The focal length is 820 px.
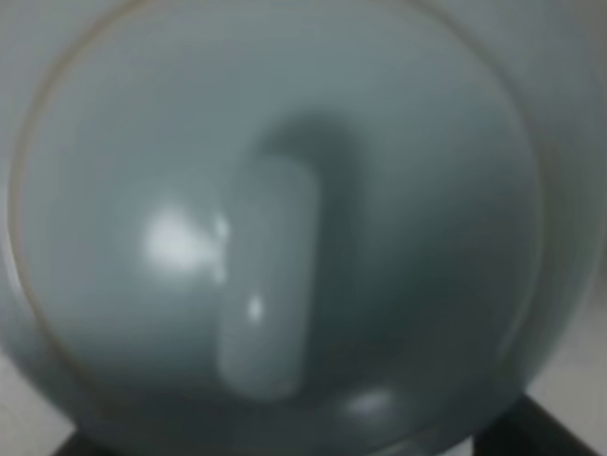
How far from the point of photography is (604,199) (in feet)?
0.488

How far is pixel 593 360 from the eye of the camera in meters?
0.159

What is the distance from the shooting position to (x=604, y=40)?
0.140 m

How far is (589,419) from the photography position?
163 millimetres

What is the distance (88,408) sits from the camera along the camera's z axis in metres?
0.082

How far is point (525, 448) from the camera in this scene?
9.8cm
